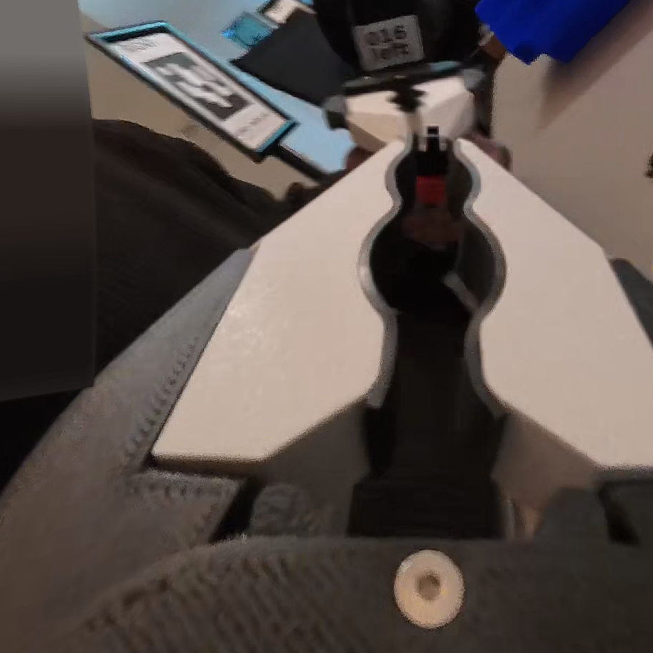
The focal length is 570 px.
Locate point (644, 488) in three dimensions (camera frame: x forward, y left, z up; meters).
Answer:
(0.062, -0.035, -0.017)

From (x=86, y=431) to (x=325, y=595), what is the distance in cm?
3.7

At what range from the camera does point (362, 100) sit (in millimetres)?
285

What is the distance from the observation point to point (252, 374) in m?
0.080

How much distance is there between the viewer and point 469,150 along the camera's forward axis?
0.116 metres

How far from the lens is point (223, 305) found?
0.090m

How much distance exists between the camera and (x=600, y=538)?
5.9cm

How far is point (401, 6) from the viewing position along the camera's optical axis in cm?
30.5

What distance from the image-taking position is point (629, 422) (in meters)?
0.067

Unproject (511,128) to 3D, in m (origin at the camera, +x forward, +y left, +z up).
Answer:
(0.539, -0.190, 0.202)

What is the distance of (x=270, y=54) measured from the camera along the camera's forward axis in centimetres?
126.3

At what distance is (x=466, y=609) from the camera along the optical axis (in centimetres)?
5.5

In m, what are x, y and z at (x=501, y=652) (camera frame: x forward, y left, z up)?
(0.052, -0.015, -0.025)
